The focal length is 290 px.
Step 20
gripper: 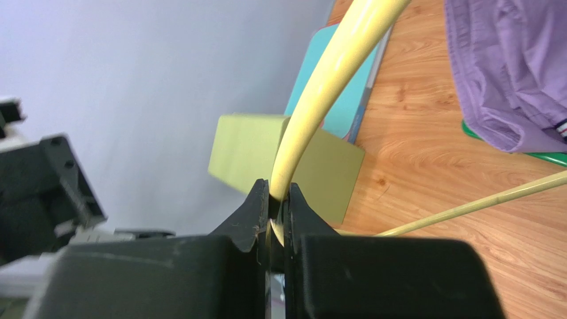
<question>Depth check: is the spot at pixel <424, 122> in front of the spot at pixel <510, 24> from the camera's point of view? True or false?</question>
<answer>false</answer>
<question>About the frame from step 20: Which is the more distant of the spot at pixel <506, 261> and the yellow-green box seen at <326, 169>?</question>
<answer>yellow-green box seen at <326, 169></answer>
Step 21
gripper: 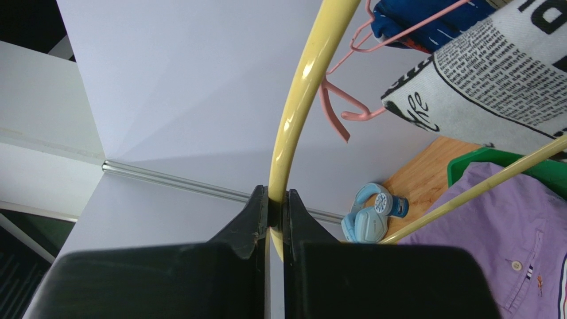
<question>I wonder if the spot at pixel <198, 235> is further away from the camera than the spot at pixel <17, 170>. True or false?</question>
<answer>false</answer>
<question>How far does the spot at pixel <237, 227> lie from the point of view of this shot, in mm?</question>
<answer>90</answer>
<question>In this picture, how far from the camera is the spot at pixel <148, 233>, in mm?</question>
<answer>958</answer>
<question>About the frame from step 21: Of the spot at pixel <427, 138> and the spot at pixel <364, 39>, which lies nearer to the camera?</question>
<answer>spot at pixel <364, 39></answer>
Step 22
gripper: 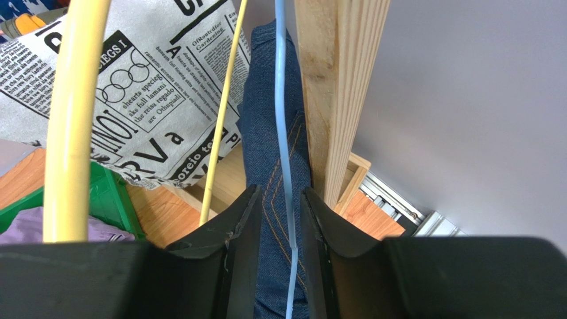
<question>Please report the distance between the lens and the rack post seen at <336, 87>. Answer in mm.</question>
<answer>112</answer>
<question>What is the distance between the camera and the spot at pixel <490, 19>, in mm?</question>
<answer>203</answer>
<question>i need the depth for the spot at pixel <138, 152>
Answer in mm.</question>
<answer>316</answer>
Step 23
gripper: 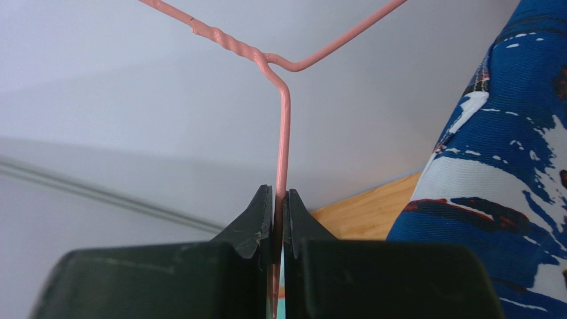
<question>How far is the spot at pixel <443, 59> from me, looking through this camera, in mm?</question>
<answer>410</answer>
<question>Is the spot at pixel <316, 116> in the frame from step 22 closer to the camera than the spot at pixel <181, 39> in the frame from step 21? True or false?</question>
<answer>true</answer>
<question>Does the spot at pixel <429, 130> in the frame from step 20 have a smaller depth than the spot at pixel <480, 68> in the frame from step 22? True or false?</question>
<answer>false</answer>
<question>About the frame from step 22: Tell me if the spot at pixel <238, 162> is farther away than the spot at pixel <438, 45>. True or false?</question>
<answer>true</answer>
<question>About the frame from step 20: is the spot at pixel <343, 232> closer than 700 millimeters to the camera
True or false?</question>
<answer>true</answer>
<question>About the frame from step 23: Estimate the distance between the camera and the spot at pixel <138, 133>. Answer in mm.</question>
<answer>571</answer>
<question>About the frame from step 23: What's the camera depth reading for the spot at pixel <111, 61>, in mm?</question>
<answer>429</answer>
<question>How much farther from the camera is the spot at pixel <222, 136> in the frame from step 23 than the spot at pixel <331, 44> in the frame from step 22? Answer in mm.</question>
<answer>480</answer>
